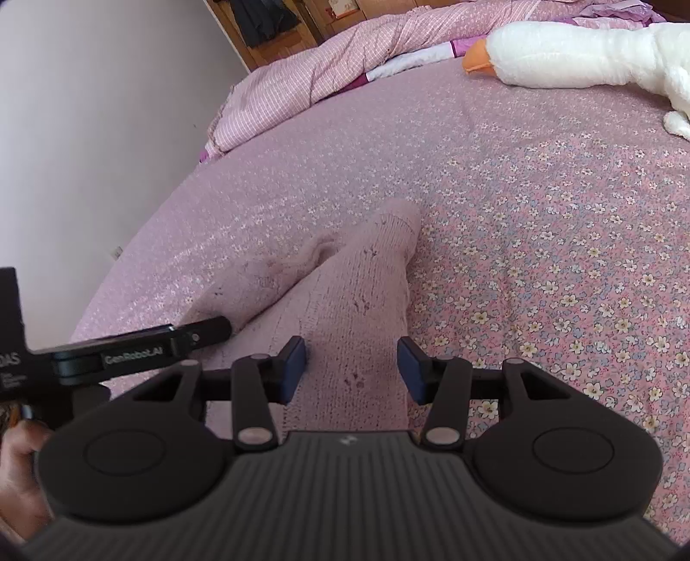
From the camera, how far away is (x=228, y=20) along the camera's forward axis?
2.35m

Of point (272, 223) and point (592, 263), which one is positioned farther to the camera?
point (272, 223)

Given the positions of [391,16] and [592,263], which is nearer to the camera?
[592,263]

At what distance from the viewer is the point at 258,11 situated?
206.0 centimetres

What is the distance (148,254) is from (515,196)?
690 mm

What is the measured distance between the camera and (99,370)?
124mm

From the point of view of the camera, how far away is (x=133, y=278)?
555 millimetres

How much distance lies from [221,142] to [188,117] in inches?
65.05

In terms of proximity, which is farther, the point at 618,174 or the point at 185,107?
the point at 185,107

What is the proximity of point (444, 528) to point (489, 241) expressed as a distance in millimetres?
237

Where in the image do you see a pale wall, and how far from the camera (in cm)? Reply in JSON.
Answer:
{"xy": [98, 129], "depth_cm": 135.5}

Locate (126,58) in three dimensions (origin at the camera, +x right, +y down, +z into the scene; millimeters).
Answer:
(-1603, -1500, 1485)

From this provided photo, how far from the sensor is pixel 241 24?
7.152ft

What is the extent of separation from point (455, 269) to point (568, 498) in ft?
0.69

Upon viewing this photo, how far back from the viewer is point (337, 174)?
0.45m

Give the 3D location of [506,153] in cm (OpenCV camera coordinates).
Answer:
(17.3, -12.8, 31.1)

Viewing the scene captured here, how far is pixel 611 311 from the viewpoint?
15.1 cm

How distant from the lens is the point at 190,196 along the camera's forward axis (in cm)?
75.0
